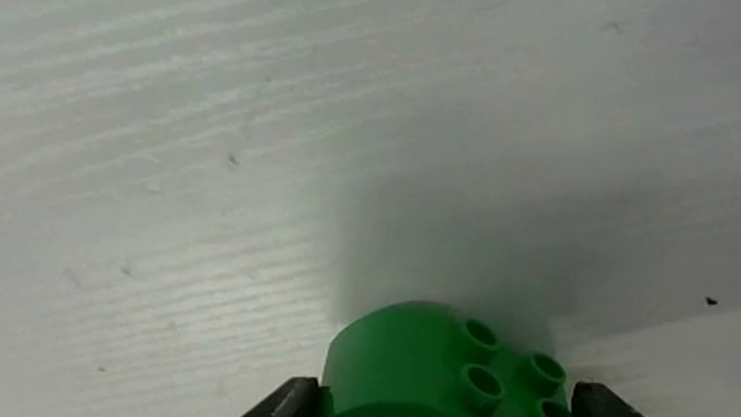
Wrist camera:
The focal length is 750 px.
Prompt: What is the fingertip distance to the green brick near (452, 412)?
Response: about 2.3 cm

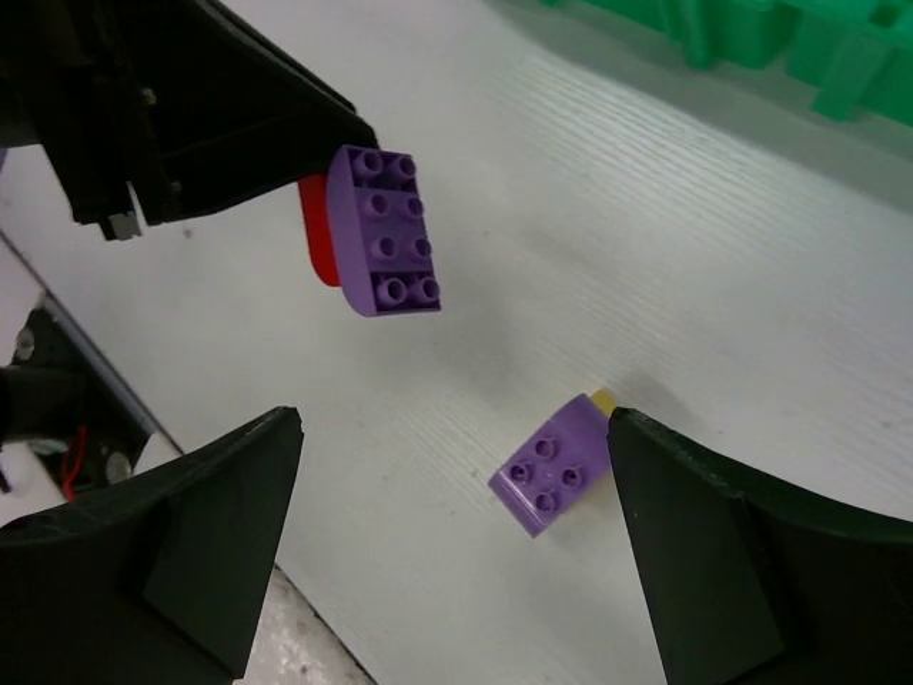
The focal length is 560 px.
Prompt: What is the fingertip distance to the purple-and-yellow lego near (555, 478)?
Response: about 10.2 cm

